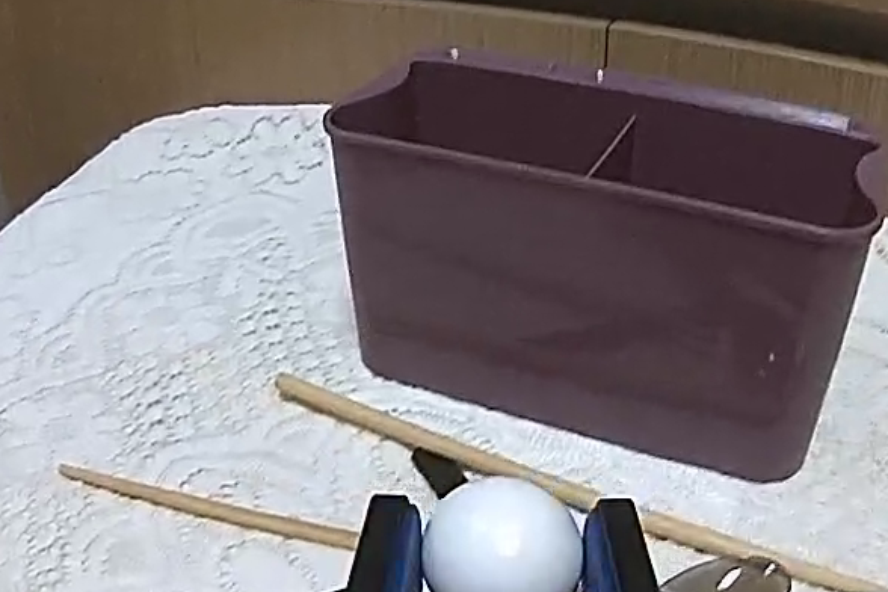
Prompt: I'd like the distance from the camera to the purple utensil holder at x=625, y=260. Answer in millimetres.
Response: About 289 millimetres.

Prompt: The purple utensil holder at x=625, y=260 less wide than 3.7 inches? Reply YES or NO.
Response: NO

